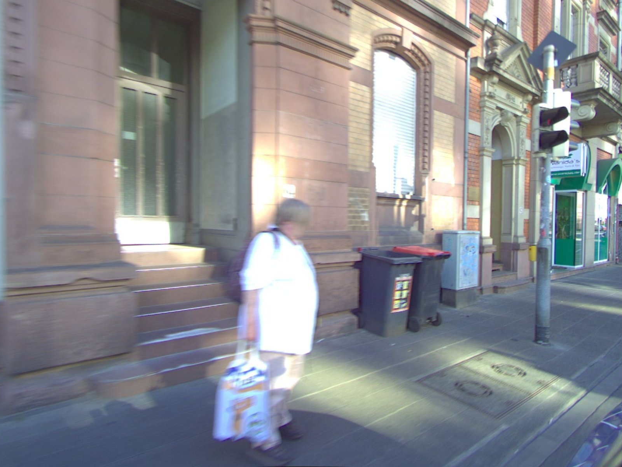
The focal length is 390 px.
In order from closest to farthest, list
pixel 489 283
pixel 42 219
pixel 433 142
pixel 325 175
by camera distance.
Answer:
pixel 42 219 < pixel 325 175 < pixel 433 142 < pixel 489 283

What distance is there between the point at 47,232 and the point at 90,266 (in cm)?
39

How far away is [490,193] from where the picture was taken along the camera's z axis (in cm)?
797

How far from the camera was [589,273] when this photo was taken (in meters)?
10.9

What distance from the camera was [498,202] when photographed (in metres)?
9.32

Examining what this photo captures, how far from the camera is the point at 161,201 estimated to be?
5524 mm

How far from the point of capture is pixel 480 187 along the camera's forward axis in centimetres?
787

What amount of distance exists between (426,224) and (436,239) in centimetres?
39

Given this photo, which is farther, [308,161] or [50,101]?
[308,161]

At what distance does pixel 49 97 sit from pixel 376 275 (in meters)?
3.86

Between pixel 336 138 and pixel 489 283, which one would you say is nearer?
pixel 336 138

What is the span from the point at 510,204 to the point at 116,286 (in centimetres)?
845

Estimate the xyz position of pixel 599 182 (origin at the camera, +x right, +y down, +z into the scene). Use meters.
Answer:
(9.18, -1.56, 12.45)

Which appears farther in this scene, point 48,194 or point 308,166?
point 308,166

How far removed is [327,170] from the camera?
477 cm

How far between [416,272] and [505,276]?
14.1 ft

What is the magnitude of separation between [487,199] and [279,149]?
535 cm

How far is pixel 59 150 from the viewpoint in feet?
9.80

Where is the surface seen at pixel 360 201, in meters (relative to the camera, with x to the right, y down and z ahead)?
(0.72, -0.44, 5.60)

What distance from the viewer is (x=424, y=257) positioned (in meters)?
5.10

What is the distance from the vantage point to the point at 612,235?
14133 mm

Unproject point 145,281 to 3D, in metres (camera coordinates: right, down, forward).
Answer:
(-1.84, 0.51, 4.25)

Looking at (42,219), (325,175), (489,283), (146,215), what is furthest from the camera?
(489,283)
